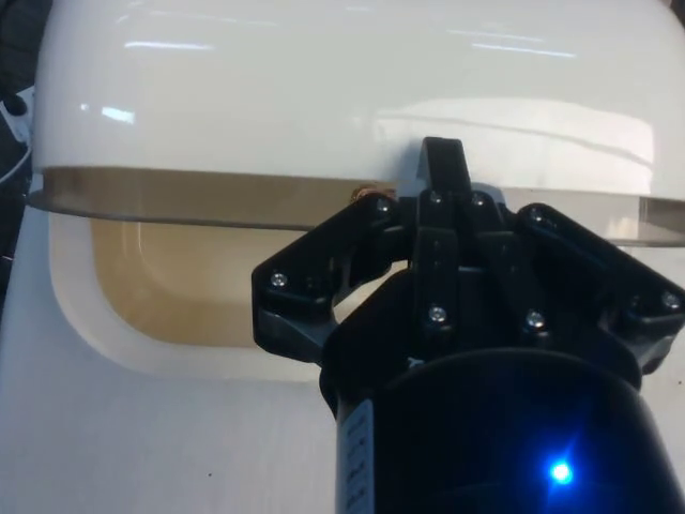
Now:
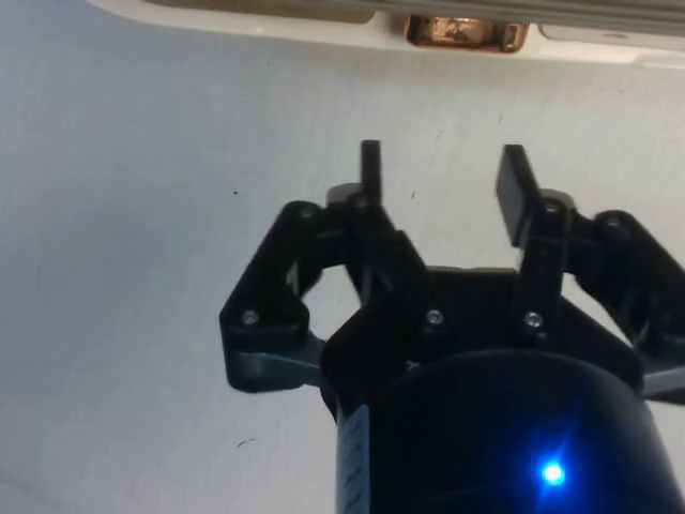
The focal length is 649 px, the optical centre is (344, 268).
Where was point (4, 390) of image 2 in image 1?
out of view
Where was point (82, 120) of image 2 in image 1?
[97, 425]
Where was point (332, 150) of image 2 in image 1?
[285, 437]
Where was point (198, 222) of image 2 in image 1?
[179, 501]
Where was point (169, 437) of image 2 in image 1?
out of view
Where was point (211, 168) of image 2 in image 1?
[192, 456]
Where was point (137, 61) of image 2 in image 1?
[142, 381]
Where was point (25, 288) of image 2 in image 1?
out of view
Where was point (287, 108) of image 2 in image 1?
[251, 408]
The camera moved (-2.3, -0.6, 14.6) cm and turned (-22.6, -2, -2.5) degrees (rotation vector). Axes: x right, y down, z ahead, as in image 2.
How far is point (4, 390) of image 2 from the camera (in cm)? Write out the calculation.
Same point in image 1: out of view, so can't triangulate
Estimated depth ~ 48.7 cm
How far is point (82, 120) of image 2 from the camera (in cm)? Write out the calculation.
Same point in image 1: (97, 425)
Lens distortion: small
With the camera's turn undone = (97, 425) rotated by (22.6, 2, 2.5) degrees = (125, 155)
Shift in x = 125 - 82 = 43 px
Pixels from centre = 125 - 344 = -219 px
Depth = (focal length * move right - pixels from centre * move ahead) / shift = (649 * (-2.3) - (-219) * 14.6) / 43 = (-1492.7 - (-3197.4)) / 43 = 1704.7 / 43 = 39.6 cm
